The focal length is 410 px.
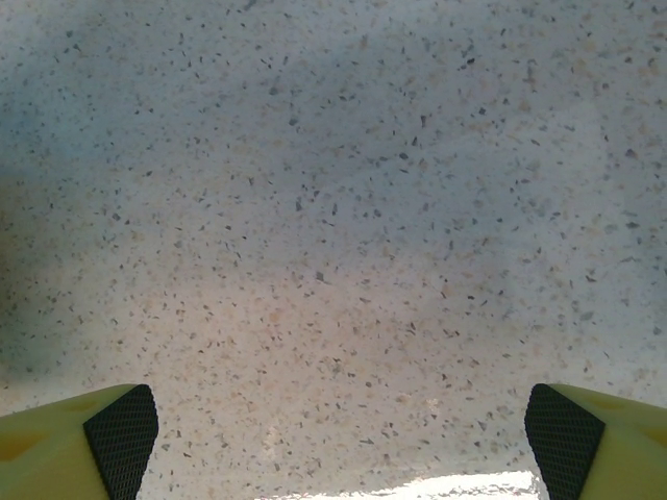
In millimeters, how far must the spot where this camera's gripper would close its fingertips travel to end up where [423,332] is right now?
72

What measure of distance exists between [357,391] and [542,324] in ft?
0.242

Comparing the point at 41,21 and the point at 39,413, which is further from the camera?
the point at 41,21

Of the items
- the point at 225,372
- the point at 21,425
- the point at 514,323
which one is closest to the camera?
the point at 21,425

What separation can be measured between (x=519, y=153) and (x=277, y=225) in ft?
0.327

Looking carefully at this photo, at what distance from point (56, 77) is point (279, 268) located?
168mm

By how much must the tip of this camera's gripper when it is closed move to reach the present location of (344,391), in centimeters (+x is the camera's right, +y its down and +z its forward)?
(0.2, 2.1, 7.2)

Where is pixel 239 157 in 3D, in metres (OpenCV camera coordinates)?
(-0.043, -0.043, 0.183)

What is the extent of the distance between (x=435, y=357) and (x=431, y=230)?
0.049 meters

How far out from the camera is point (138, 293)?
0.647 feet

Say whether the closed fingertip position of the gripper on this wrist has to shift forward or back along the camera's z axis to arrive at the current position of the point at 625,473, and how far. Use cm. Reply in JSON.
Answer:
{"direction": "back", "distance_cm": 3.0}

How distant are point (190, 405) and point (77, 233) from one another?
10.7 centimetres

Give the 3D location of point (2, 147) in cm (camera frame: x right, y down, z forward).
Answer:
(-18.9, -6.1, 22.9)

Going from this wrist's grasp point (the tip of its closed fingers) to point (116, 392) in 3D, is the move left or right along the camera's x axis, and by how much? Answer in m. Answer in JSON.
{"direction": "left", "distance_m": 0.047}

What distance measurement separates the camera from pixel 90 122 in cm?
21.0

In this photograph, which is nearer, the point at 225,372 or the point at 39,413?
the point at 39,413

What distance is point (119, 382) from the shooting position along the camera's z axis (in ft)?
0.652

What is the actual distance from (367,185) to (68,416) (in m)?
0.125

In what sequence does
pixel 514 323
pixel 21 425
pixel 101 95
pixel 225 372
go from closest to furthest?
pixel 21 425, pixel 514 323, pixel 225 372, pixel 101 95

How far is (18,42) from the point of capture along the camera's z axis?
22.8cm

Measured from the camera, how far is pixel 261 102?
18.1 centimetres

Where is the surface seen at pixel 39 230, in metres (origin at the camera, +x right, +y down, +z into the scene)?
(-0.160, -0.013, 0.218)

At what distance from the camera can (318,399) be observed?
0.168 m

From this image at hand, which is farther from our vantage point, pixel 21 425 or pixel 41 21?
pixel 41 21

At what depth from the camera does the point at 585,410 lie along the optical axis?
7.3 cm

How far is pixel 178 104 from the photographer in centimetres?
19.4

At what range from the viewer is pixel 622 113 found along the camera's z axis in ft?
0.458
